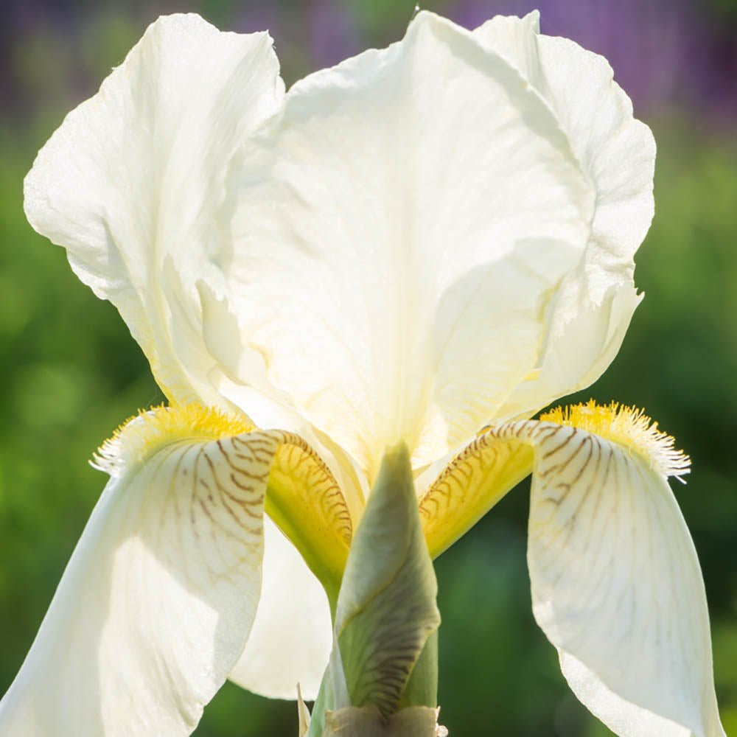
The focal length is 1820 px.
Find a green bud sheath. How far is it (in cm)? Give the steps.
Pixel: (384, 618)
Endpoints: (373, 733), (402, 446)
Size in the image = sqrt((402 - 373)^2 + (733 - 446)^2) = 288 px
Real size ≈ 4.8 cm
Depth = focal length * real size / size in the image = 1820 * 4.8 / 288 = 30.3 cm
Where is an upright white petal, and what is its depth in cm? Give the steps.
Pixel: (404, 241)
Endpoints: (341, 444), (466, 35)
Size in the image = sqrt((466 - 341)^2 + (444 - 35)^2) = 428 px
Real size ≈ 7.1 cm
Depth = focal length * real size / size in the image = 1820 * 7.1 / 428 = 30.2 cm
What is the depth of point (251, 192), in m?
0.299
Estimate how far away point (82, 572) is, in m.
0.306
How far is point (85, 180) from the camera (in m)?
0.333
